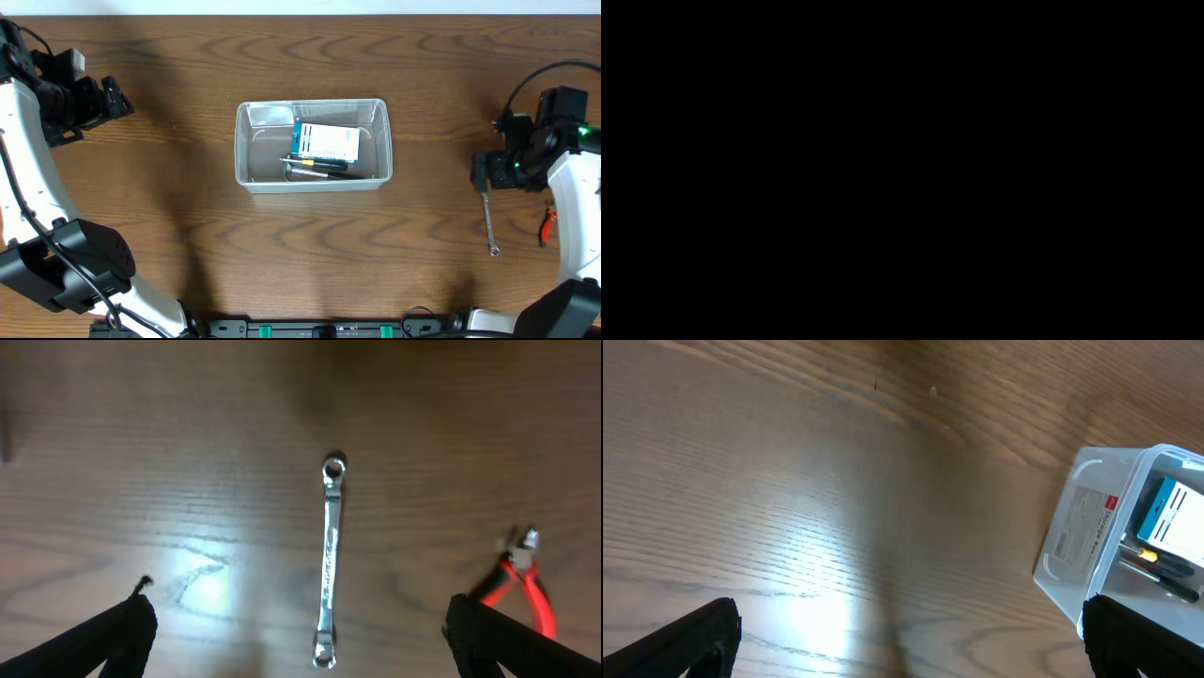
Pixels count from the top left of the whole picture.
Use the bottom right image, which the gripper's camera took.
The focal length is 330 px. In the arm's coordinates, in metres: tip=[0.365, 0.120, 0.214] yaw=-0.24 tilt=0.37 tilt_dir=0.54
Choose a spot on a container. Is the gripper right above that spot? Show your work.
Container: pixel (1076, 531)
Going straight down, the gripper lands at: (860, 484)
Offset right in the image ≈ 0.205 m
Offset up in the image ≈ -0.046 m
Image right, in the arm's axes = (cos(yaw), sin(yaw)) = (cos(-0.24), sin(-0.24)) = (0.971, -0.238)
Image up, in the arm's axes = (-sin(yaw), cos(yaw)) = (0.238, 0.971)
Move = offset right · image right + offset up · image up = 0.205 · (0.971, -0.238) + (-0.046) · (0.238, 0.971) = (0.188, -0.093) m
Goal = tip + move = (0.365, 0.120) + (0.188, -0.093) = (0.553, 0.027) m
Distance to move = √(0.188² + (-0.093)²) = 0.210 m
Lined up (within 0.02 m)? 0.210 ≥ 0.02, so no
